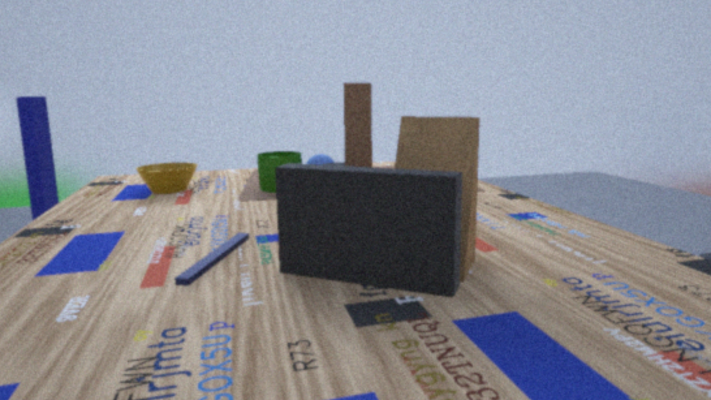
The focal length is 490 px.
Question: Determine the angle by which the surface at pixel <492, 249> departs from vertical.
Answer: 90 deg.

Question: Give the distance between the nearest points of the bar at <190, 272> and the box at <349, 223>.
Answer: 7 centimetres.

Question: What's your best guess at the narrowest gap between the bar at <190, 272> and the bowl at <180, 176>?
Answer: 29 centimetres.

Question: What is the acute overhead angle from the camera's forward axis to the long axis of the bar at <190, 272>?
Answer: 10 deg.

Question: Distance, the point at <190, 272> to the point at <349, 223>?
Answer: 15 centimetres.

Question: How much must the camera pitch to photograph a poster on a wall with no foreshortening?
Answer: 13 deg.

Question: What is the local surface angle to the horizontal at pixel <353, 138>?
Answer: 90 deg.

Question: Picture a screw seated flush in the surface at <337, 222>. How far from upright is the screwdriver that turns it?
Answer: 90 deg.

